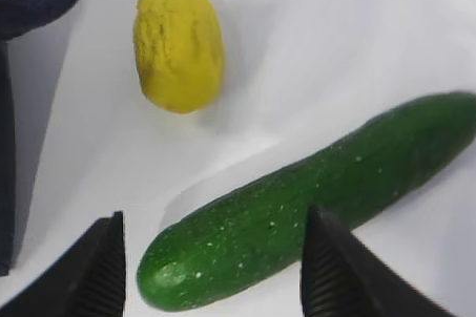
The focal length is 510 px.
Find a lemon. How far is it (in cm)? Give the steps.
Location: (180, 55)
Opposite edges: (136, 51), (222, 43)
Span in pixels = √((222 − 136)² + (51 − 43)²) = 86 px
Actual span ≈ 4.3 cm
Depth = focal length × actual span ÷ span in pixels = 510 × 4.3 ÷ 86 = 25.5 cm
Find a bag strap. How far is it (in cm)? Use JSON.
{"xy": [9, 23], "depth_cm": 15.9}
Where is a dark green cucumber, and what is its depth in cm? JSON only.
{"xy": [241, 238], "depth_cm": 21.0}
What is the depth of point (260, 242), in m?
0.21
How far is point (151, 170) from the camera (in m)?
0.27
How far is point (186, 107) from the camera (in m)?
0.25
